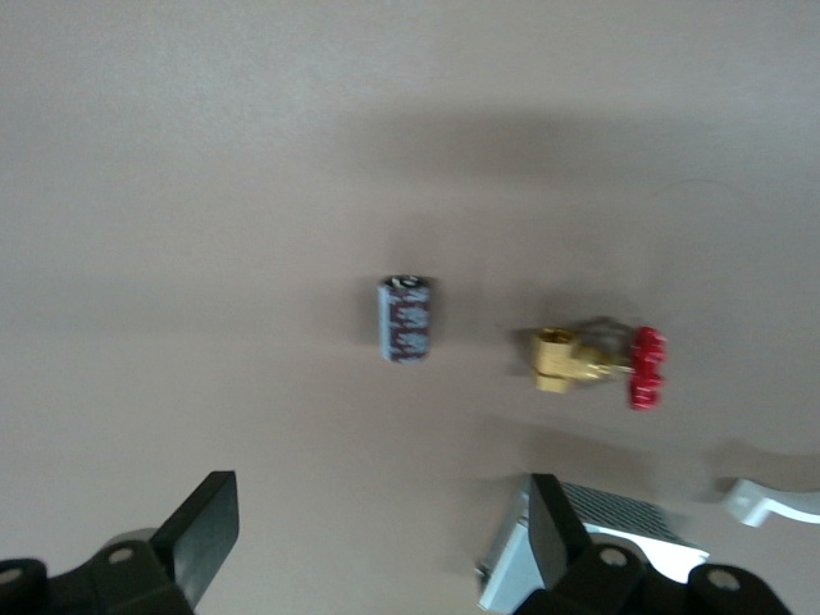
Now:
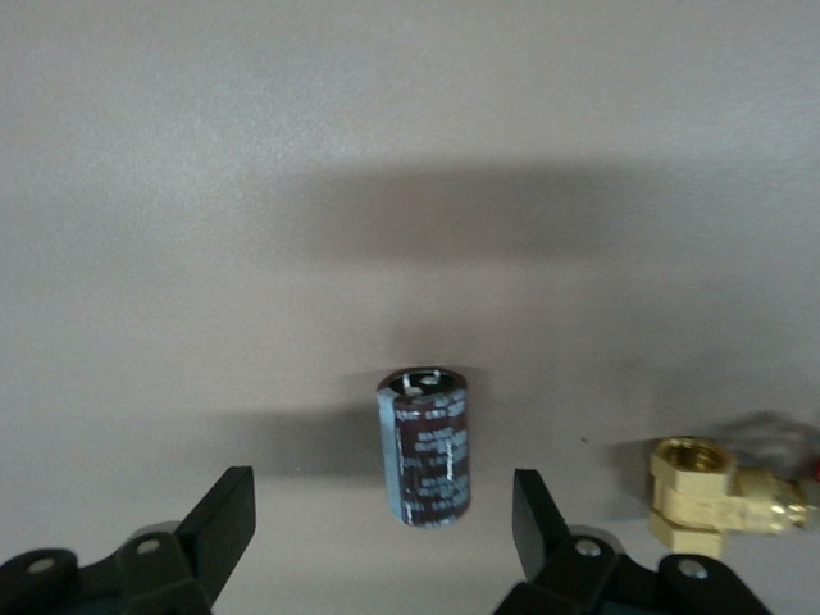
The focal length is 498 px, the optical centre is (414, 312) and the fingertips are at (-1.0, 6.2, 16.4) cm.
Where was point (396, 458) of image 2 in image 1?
[386, 322]
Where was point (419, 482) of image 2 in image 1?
[398, 335]
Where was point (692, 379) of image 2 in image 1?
[564, 294]
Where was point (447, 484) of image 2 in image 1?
[415, 339]
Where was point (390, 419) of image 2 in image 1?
[384, 300]
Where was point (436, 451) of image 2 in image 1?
[408, 319]
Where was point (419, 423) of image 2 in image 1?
[400, 302]
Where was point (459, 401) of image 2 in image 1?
[425, 294]
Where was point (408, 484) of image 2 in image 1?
[391, 337]
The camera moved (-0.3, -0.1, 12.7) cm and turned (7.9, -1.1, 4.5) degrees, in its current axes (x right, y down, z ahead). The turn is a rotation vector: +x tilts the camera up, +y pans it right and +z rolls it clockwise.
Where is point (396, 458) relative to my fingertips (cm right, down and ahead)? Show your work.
In image 1: (386, 322)
Lens distortion: small
Corrected for the turn = (386, 322) rotated by (-7.9, 1.1, -4.5) degrees = (399, 393)
Shift in y = 393 - 458 = -65 px
Pixels from centre = 393 - 312 = 81 px
Depth = (focal length * move down - pixels from centre * move ahead) / shift = (498 * (-0.1) - 81 * 12.7) / (-65) = (-49.8 - 1028.7) / (-65) = -1078.5 / (-65) = 16.6 cm
Right of the camera = (x - centre x) * depth / focal length = (396 - 414) * 16.6 / 498 = -0.6 cm
Down from the camera = (y - centre y) * depth / focal length = (458 - 312) * 16.6 / 498 = 4.9 cm
Offset = (right, down, depth) - fingertips = (-0.6, 4.9, 16.6) - (-1.0, 6.2, 16.4) = (0.4, -1.3, 0.2) cm
Between the fingers? maybe
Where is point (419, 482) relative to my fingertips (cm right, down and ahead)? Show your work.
In image 1: (398, 335)
Lens distortion: small
Corrected for the turn = (398, 335) rotated by (-7.9, 1.1, -4.5) degrees = (412, 405)
Shift in y = 405 - 482 = -77 px
Pixels from centre = 405 - 312 = 93 px
Depth = (focal length * move down - pixels from centre * move ahead) / shift = (498 * (-0.1) - 93 * 12.7) / (-77) = (-49.8 - 1181.1) / (-77) = -1230.9 / (-77) = 16.0 cm
Right of the camera = (x - centre x) * depth / focal length = (419 - 414) * 16.0 / 498 = 0.2 cm
Down from the camera = (y - centre y) * depth / focal length = (482 - 312) * 16.0 / 498 = 5.5 cm
Offset = (right, down, depth) - fingertips = (0.2, 5.5, 16.0) - (-1.0, 6.2, 16.4) = (1.2, -0.7, -0.4) cm
Between the fingers? yes
